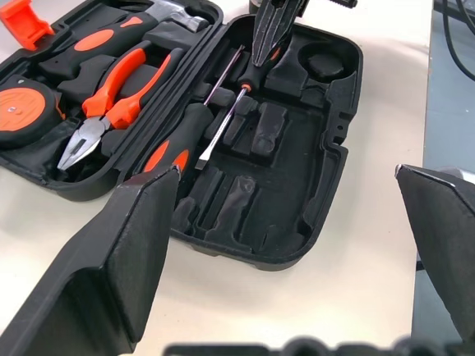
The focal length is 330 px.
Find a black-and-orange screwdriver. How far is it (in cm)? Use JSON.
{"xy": [176, 150], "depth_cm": 23.2}
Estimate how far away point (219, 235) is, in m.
0.20
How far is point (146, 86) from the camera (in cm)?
26.6
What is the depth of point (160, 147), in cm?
23.3
